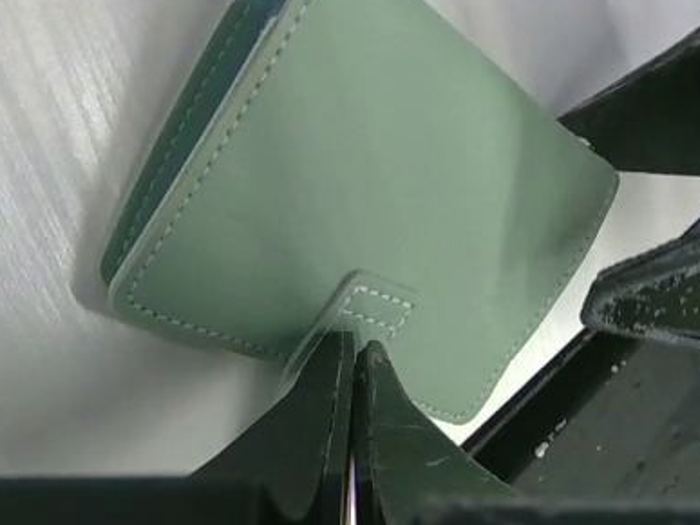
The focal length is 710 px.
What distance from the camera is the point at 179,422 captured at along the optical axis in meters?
0.14

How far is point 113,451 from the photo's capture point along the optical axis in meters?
0.13

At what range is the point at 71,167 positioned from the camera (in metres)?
0.12

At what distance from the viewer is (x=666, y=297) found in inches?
5.91

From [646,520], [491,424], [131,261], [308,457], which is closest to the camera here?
[646,520]

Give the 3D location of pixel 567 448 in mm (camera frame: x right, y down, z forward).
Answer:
(70, 60, 228)

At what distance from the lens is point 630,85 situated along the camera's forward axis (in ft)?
0.63

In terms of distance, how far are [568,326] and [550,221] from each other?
73mm

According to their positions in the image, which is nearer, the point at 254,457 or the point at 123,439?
the point at 254,457

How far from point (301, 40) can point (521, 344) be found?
0.10 meters

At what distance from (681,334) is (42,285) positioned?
0.13 metres

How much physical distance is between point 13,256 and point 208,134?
0.128 ft

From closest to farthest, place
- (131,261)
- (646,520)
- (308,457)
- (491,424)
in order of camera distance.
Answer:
(646,520)
(308,457)
(131,261)
(491,424)

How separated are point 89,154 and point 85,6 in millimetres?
26

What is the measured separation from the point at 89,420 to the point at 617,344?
0.608 feet

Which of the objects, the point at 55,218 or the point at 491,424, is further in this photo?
the point at 491,424

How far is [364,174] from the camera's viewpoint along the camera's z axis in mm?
132

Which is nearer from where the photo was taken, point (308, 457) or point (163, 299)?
point (308, 457)

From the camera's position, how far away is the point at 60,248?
0.12 meters

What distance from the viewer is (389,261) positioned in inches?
5.69

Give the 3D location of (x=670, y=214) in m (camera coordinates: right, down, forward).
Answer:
(0.120, -0.018, 0.264)

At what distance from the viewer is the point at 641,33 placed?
0.787 feet

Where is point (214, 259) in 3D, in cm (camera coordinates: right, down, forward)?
(-2.4, 0.0, 12.5)
